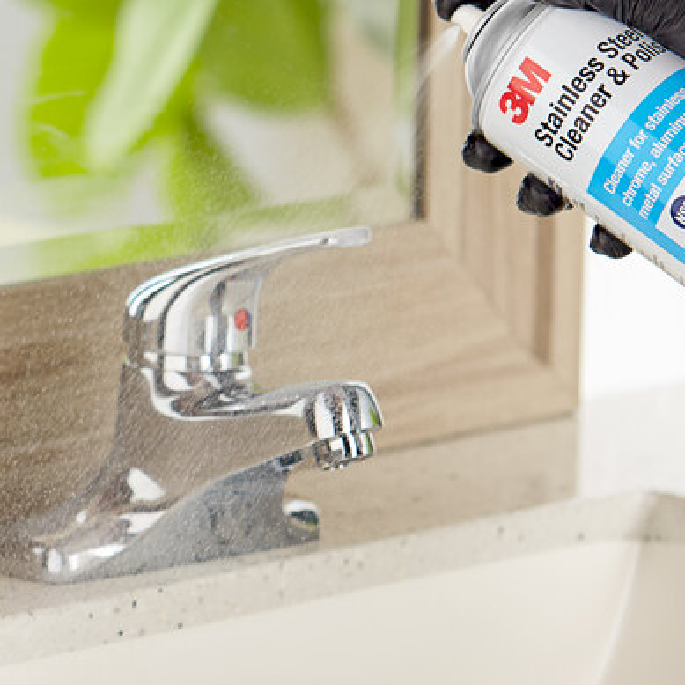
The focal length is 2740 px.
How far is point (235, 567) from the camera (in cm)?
111.6
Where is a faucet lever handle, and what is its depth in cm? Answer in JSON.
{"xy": [212, 305], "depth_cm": 109.9}
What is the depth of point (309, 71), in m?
1.243
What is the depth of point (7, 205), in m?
1.130
